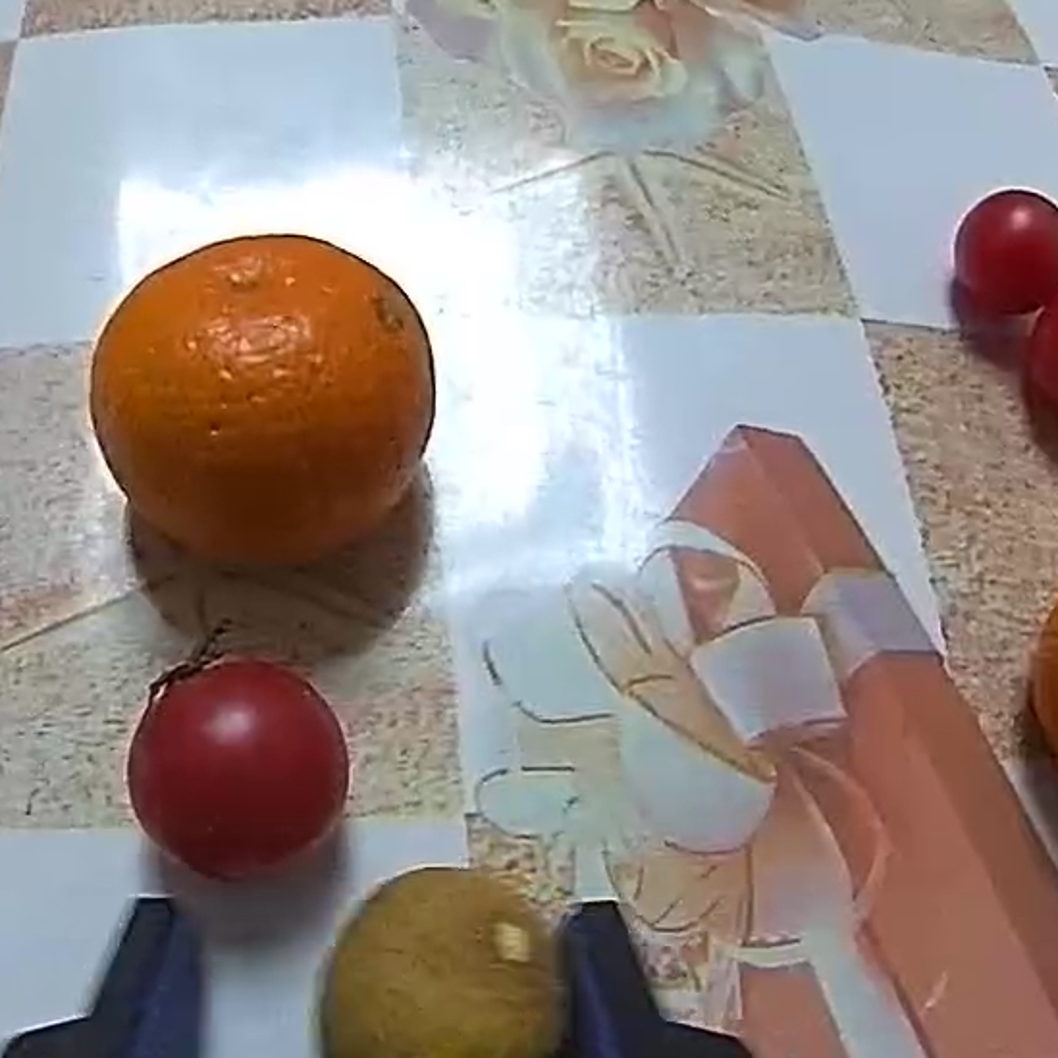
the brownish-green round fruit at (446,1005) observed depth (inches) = 4.1
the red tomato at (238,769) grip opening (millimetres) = 23
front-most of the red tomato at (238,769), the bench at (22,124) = red tomato
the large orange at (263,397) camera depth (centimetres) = 11.9
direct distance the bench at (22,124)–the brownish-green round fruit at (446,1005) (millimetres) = 145
